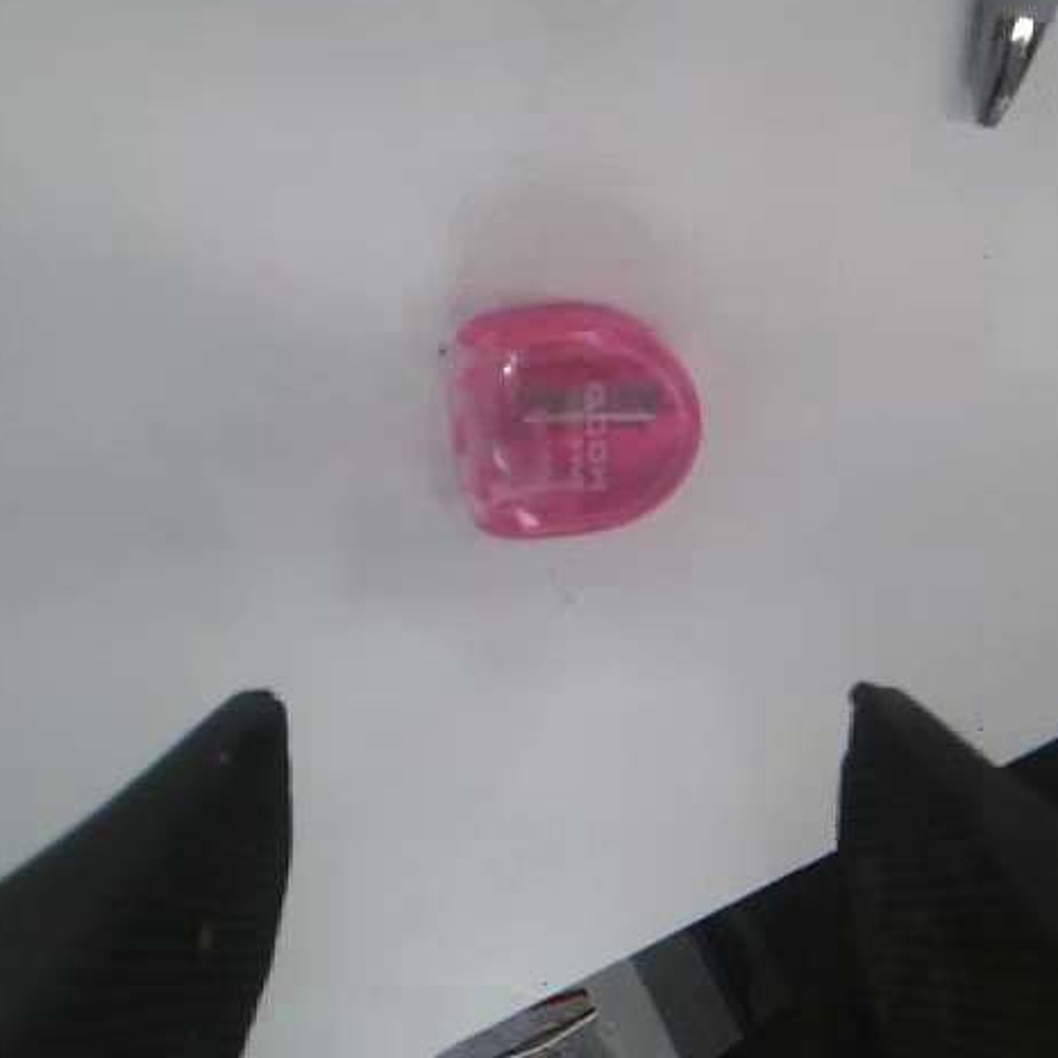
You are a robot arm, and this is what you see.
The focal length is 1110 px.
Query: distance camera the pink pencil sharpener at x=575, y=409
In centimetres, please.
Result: 17.9 centimetres
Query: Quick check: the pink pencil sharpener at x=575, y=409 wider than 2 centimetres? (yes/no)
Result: Yes
